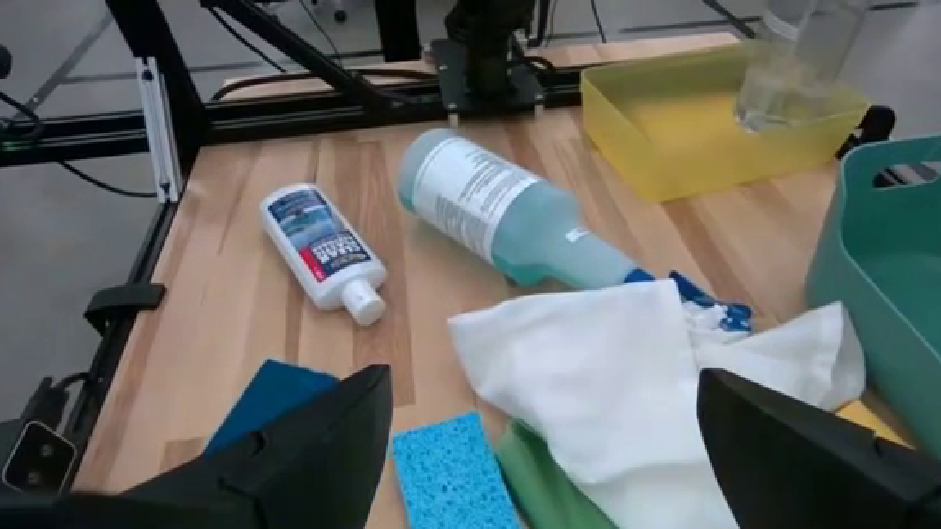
For the bottle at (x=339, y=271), the stationary target, which direction must the small yellow slotted plastic tray at (x=663, y=130) be moved horizontally in the image?
a) right
b) left
b)

Is the bottle less than 4.9 centimeters in width?
a) Yes
b) No
b)

Direction in the image for moving the bottle to the small yellow slotted plastic tray at (x=663, y=130)? Pick up or down.
a) up
b) down
a)

